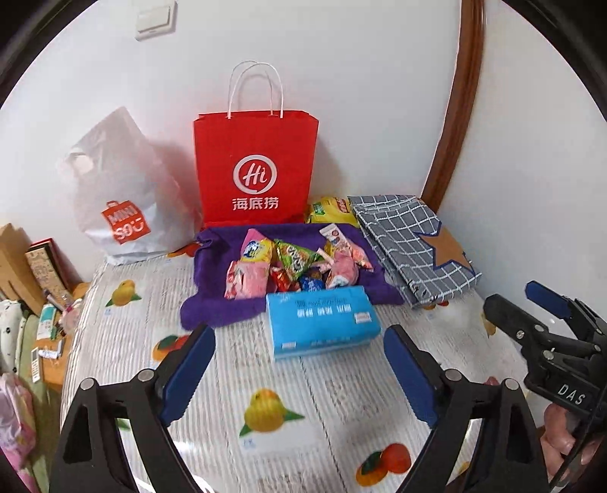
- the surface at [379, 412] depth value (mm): 259
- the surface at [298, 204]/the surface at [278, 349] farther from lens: surface at [298, 204]
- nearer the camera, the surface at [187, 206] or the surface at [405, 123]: surface at [187, 206]
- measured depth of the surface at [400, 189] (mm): 672
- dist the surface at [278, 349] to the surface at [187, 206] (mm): 352
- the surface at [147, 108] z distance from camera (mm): 333
